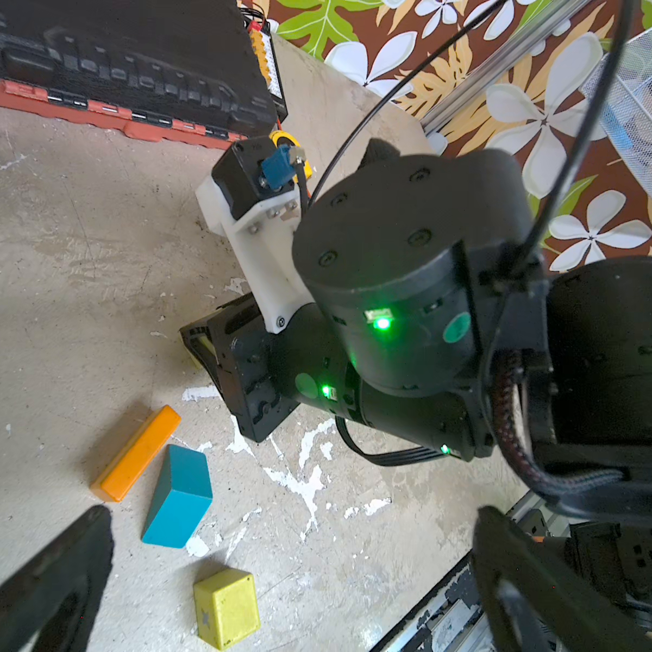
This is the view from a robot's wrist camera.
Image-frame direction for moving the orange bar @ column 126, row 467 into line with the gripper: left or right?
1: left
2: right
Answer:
2: right
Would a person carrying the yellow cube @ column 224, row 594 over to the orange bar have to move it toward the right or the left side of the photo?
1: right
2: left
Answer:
2: left
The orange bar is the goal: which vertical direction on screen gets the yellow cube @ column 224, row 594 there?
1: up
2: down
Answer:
1: up
